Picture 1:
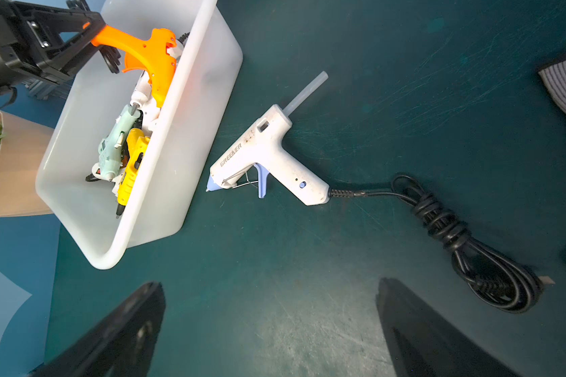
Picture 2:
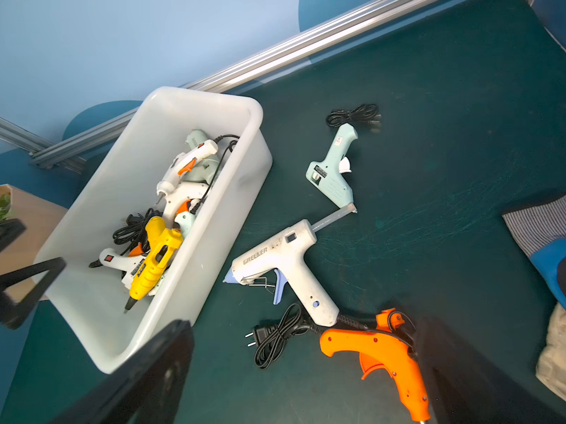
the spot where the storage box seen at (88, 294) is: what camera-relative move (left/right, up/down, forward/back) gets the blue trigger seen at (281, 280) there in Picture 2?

left: 12 in, then down: 1 in, then forward: 0 in

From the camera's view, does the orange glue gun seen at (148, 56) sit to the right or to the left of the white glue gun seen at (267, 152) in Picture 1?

left

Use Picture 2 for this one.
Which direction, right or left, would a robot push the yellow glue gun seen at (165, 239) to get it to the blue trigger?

right

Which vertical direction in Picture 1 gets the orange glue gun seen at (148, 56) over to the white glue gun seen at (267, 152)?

down

